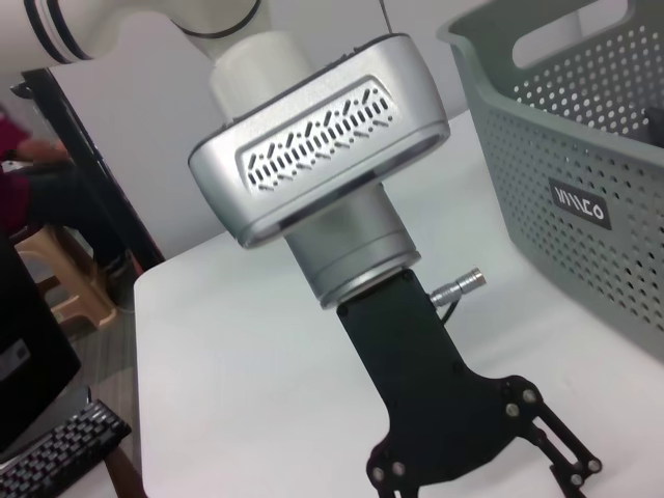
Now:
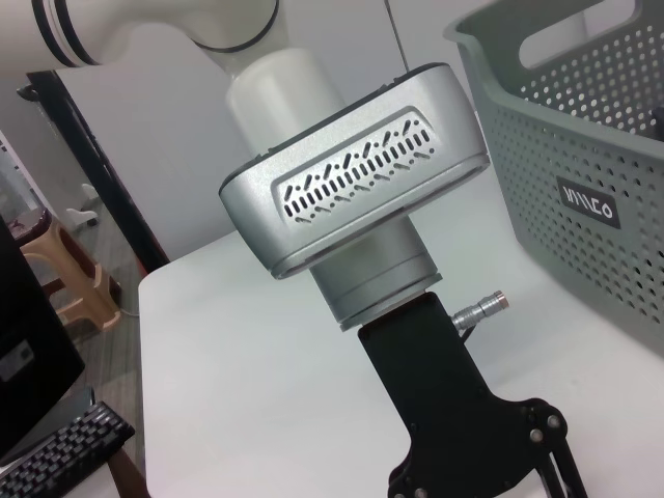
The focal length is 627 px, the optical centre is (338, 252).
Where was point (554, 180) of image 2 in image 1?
[546, 181]
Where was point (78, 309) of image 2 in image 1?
[74, 307]
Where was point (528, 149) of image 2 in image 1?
[521, 150]
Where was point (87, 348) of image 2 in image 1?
[84, 345]
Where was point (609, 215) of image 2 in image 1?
[600, 216]
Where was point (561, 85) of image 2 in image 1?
[554, 85]
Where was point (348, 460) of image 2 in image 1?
[342, 458]
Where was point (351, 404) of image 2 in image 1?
[345, 403]
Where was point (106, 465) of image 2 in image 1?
[103, 463]
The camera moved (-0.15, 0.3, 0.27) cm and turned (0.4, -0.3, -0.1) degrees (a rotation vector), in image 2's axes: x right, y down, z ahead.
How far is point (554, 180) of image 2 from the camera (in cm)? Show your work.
In image 1: (546, 181)
Lens distortion: small
With the camera's turn undone = (546, 181) rotated by (-0.4, 0.3, 0.1) degrees = (550, 186)
Shift in y = 186 - 180 = 6 px, too small to triangulate
Depth by eye ~ 40.2 cm
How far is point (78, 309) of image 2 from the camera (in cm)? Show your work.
In image 1: (74, 307)
Lens distortion: small
With the camera's turn undone = (74, 307) rotated by (-0.4, 0.3, 0.1) degrees = (78, 311)
Shift in y = 311 - 309 = 2 px, too small to triangulate
Depth by eye ~ 227.1 cm
